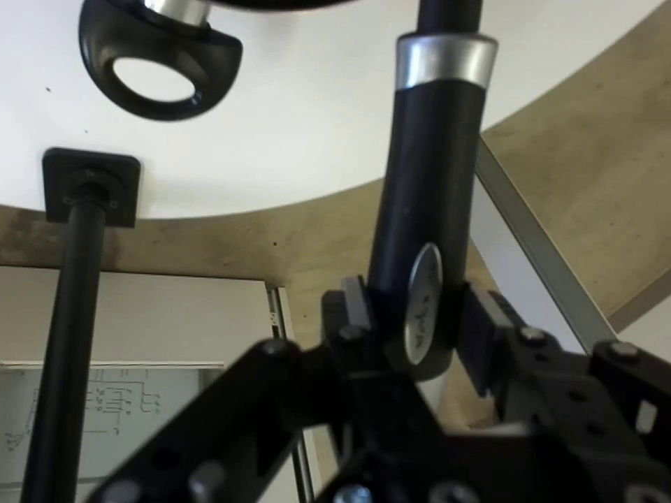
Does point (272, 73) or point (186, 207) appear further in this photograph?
point (186, 207)

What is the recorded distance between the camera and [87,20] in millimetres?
239

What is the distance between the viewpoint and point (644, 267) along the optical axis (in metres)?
2.277

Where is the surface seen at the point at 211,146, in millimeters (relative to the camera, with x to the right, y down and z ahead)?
(-105, -89, 430)

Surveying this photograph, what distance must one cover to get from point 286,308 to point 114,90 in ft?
4.804

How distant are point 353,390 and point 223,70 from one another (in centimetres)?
21.9

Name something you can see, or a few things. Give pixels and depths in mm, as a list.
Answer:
- dark handle [434, 161]: 143 mm

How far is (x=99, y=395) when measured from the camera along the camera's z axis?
1355mm

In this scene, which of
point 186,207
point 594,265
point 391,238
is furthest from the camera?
point 594,265

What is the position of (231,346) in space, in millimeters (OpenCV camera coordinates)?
(-304, 277, 1486)

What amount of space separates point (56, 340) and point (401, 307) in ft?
0.915

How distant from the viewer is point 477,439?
0.318 feet

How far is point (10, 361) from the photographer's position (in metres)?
1.249

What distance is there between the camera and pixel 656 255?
2220 millimetres

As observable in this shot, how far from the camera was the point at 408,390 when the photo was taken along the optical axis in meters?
0.100

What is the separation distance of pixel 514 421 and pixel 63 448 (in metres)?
0.279

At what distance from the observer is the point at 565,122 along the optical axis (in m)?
1.531

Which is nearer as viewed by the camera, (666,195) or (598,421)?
(598,421)
